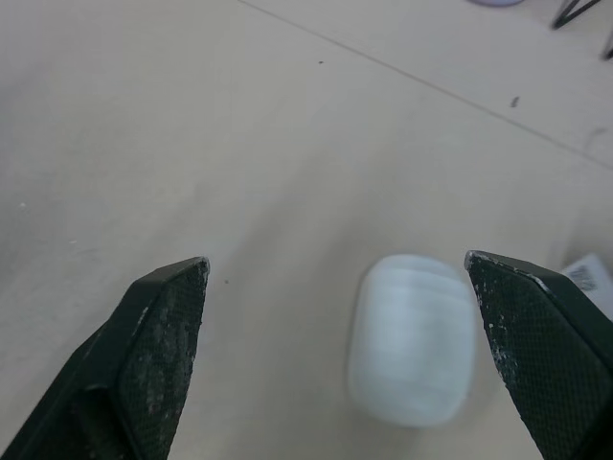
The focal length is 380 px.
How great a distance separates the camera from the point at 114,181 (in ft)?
0.56

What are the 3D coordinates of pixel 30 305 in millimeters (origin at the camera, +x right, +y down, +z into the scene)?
(-109, 29, 145)

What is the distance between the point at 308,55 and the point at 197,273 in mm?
163

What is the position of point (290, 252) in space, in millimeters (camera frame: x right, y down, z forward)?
(-7, 9, 154)

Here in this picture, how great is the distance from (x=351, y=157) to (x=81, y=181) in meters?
0.12

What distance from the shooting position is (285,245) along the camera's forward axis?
0.512 ft

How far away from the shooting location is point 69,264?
6.03 inches

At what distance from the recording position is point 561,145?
0.600 ft

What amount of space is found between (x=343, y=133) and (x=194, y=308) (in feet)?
0.41

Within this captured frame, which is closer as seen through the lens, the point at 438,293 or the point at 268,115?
the point at 438,293

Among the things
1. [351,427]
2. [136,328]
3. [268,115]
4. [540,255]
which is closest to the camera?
[136,328]

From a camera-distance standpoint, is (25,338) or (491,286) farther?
(25,338)

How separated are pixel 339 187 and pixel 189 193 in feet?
0.22

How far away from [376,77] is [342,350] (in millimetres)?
146

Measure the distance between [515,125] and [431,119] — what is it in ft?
0.14

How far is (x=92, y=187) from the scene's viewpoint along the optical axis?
170mm

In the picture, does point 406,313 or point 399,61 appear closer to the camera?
point 406,313

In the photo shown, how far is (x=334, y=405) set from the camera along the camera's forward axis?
12.2 cm

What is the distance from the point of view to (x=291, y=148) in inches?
7.08

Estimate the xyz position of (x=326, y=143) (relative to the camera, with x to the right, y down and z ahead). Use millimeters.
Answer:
(9, -42, 181)

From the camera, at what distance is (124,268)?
5.96 inches

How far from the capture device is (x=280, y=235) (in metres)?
0.16

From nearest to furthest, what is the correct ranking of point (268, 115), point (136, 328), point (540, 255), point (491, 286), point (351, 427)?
point (136, 328)
point (491, 286)
point (351, 427)
point (540, 255)
point (268, 115)
